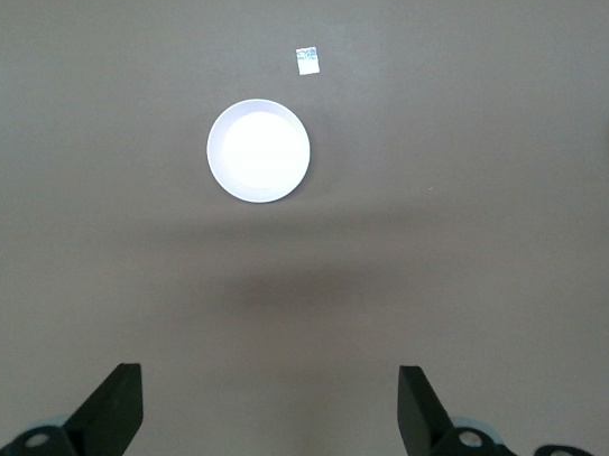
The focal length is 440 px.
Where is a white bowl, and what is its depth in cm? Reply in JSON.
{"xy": [257, 150], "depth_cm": 54.5}
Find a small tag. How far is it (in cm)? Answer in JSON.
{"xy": [306, 59], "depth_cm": 52.5}
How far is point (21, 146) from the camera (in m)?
0.543
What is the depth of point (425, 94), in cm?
53.2
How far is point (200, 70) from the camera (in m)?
0.528
